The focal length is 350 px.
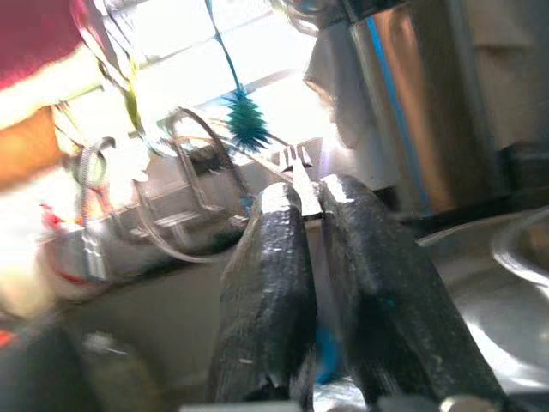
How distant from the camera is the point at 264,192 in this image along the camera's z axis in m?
0.089

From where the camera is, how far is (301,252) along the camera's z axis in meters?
0.065

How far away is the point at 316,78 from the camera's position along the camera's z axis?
46.7 centimetres

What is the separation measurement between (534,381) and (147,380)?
627mm

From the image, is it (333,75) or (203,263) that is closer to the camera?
(333,75)

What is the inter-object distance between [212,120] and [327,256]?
410 millimetres

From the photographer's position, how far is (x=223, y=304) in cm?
6.1

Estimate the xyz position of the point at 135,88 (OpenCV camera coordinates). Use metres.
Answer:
(-0.230, -0.182, 0.570)

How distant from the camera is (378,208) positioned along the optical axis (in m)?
0.074

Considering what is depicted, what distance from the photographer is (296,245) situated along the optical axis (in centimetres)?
6.6

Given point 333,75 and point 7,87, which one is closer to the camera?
point 333,75

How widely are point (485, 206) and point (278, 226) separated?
35.7cm

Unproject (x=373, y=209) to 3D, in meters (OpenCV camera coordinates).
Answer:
(0.022, 0.002, 0.073)

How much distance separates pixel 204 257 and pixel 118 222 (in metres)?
0.211

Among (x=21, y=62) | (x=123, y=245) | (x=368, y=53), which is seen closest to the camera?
(x=368, y=53)

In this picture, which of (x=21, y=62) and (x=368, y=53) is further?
(x=21, y=62)

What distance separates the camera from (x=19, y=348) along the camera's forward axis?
0.530 metres

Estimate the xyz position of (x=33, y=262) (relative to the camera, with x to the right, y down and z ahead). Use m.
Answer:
(-0.481, 0.131, 0.679)

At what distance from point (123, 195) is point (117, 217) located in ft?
0.150

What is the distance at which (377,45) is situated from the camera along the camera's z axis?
0.356m

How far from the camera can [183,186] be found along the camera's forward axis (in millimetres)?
637

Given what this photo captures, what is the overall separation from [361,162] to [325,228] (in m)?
0.403

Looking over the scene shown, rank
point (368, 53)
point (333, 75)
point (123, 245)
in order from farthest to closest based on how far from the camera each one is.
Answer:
point (123, 245), point (333, 75), point (368, 53)
